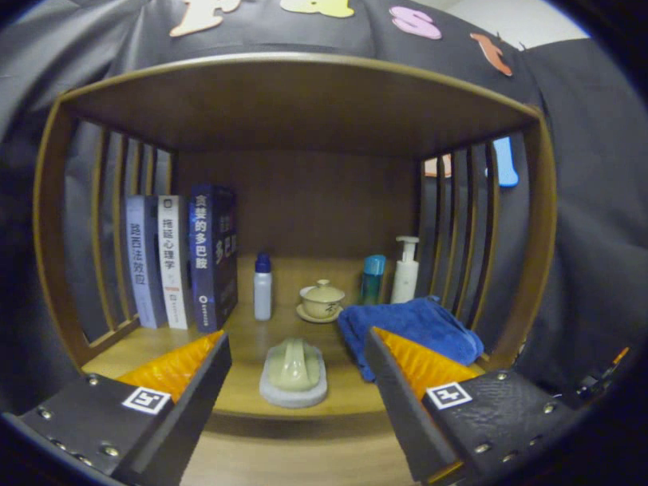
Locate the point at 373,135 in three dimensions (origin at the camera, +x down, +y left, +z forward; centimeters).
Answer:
(-20.2, -8.4, 39.3)

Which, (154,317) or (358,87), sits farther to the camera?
(154,317)

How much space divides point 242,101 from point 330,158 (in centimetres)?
29.2

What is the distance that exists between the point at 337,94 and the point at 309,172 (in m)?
0.285

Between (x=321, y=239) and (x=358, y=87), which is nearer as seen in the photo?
(x=358, y=87)

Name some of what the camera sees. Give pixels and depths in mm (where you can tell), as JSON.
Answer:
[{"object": "wooden cabinet", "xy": [58, 258]}, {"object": "white pump bottle", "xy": [405, 270], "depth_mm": 479}, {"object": "saucer", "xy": [319, 318], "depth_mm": 451}, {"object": "folded blue towel", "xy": [413, 326], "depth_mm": 349}, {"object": "flat wooden panel", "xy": [294, 461]}, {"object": "teal bottle", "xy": [373, 279], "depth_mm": 467}]

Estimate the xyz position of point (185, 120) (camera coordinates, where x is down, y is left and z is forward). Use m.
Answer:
(-0.201, 0.194, 0.297)

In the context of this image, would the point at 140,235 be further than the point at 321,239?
No

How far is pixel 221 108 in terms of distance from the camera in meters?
0.273

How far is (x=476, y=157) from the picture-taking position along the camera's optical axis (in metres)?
0.340

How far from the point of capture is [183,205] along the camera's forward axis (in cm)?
35.9

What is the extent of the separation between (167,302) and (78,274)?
1.202 feet

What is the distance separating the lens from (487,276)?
12.22 inches

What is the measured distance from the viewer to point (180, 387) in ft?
0.250

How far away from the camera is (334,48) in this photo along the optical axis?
0.508 m

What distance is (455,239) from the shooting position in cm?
40.5

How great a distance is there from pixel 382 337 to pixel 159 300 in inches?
15.07

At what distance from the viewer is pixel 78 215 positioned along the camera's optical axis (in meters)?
0.423
